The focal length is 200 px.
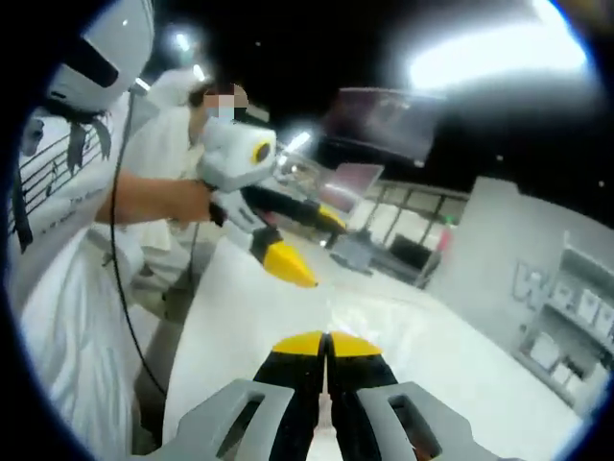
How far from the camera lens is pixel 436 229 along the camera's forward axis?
3.575 m

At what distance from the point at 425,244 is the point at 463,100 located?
2.800 metres

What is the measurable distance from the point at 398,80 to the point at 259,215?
2.790m

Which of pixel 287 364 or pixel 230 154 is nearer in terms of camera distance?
pixel 287 364

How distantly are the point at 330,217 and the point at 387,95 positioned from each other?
2.685 feet

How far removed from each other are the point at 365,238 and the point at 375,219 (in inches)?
87.30

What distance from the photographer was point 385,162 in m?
0.724

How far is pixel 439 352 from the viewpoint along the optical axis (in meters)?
0.313

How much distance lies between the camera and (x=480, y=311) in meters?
1.848

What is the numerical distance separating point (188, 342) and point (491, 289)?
112.99 inches

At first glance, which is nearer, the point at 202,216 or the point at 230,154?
the point at 230,154

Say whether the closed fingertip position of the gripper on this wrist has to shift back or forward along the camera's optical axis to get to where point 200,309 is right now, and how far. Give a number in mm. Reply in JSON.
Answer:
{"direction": "forward", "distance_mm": 31}

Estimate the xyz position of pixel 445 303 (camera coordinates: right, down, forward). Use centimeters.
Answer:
(167.5, 86.2, 226.6)

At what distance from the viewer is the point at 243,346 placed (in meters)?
0.147

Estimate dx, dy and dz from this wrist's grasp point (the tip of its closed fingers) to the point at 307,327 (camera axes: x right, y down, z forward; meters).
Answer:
(-0.026, 0.049, 0.098)

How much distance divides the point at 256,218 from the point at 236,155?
63 millimetres

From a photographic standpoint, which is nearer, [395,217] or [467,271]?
[467,271]

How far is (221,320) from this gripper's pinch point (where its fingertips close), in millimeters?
110

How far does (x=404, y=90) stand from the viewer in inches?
25.46

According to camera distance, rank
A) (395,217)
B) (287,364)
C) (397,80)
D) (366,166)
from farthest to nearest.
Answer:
(395,217) → (397,80) → (366,166) → (287,364)

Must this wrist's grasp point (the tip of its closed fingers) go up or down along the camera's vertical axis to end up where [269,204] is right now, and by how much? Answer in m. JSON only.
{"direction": "up", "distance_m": 0.096}

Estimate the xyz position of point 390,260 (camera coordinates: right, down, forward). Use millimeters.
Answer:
(906, 273, 2507)

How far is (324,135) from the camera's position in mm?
876

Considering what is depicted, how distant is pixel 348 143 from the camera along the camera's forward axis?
79.4 centimetres

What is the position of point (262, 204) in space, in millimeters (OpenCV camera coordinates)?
(-67, -41, 228)

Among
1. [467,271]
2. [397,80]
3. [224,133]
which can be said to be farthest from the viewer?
[467,271]

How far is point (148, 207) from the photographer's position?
0.582ft
